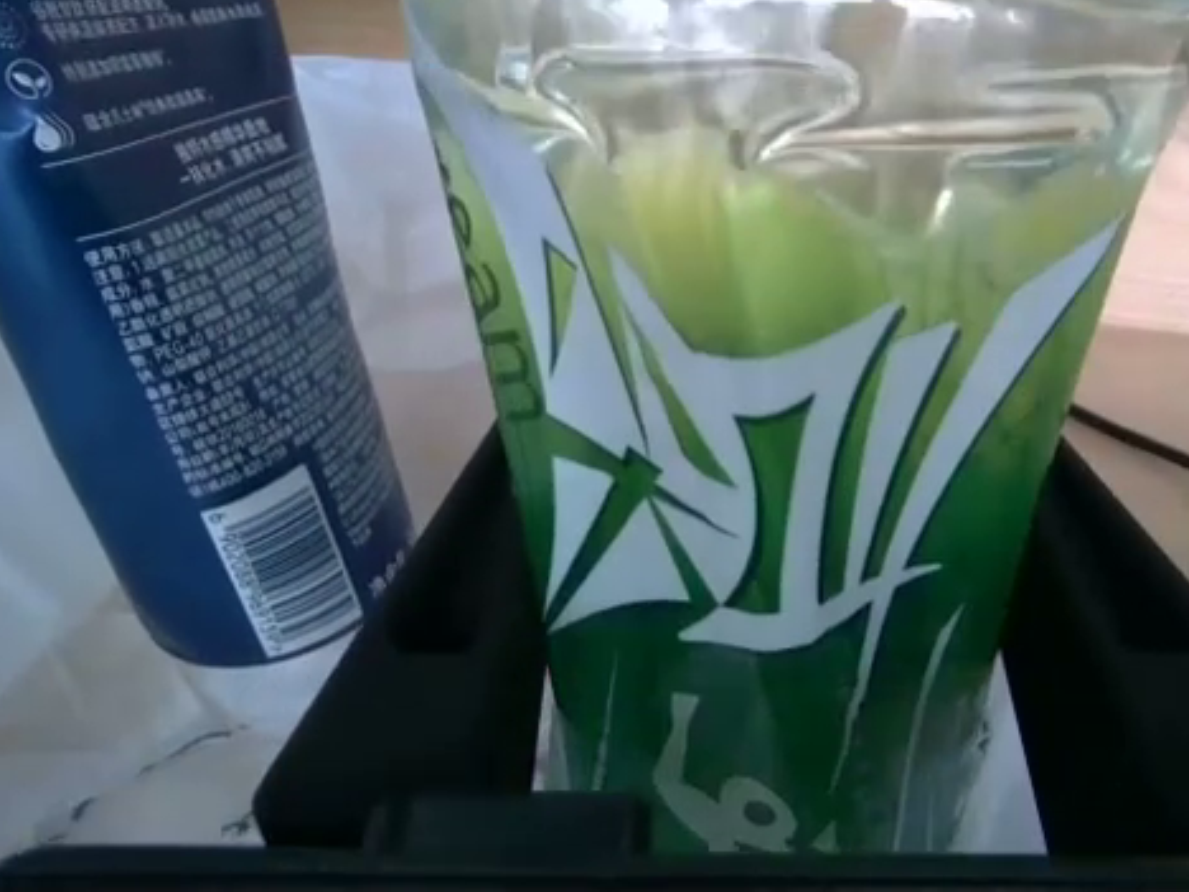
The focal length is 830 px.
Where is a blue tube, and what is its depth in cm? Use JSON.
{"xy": [102, 128], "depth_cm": 11.8}
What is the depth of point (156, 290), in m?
0.13
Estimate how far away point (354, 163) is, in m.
0.23
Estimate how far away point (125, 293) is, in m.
0.12
